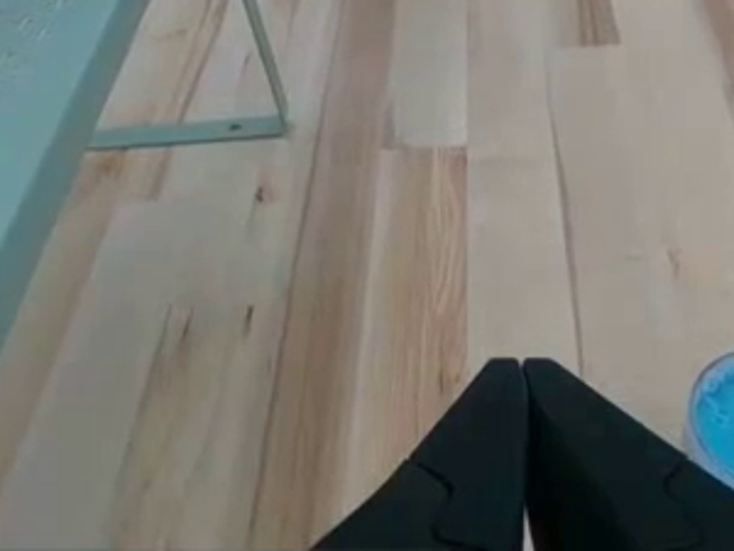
Q: Which would the camera see as farther away: the spot at pixel [138, 214] or the spot at pixel [517, 302]?
A: the spot at pixel [138, 214]
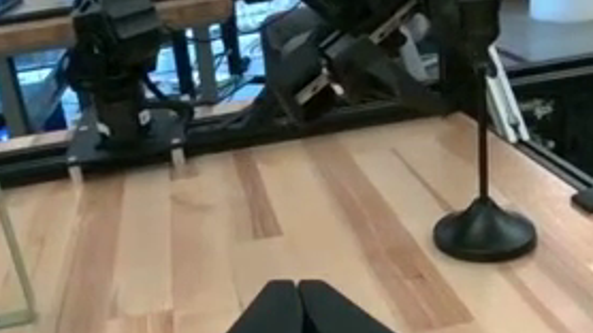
Q: Which would the camera see as farther away: the spot at pixel [365, 139] or the spot at pixel [135, 284]?
A: the spot at pixel [365, 139]
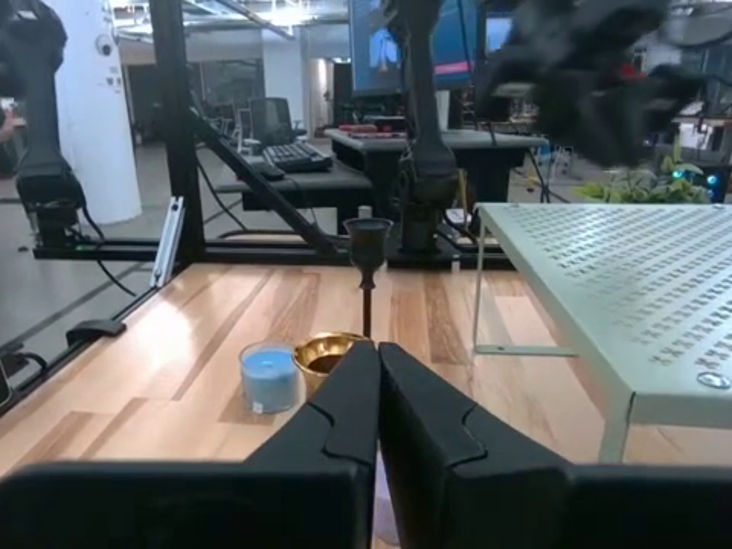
Q: Which would the camera see as farther away: the spot at pixel [532, 421] or the spot at pixel [417, 316]?
A: the spot at pixel [417, 316]
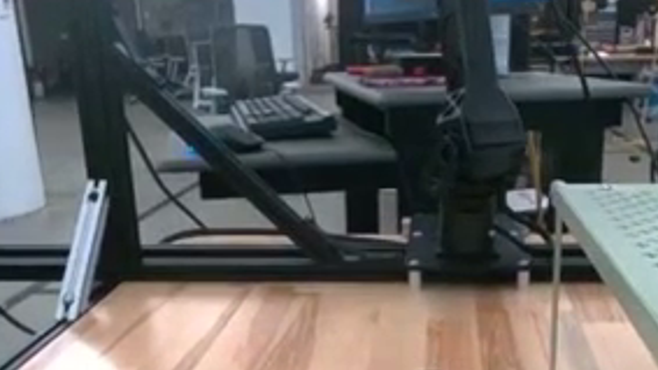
Q: Which would the camera see as farther away: the spot at pixel [324, 236] or the spot at pixel [108, 347]?
A: the spot at pixel [324, 236]
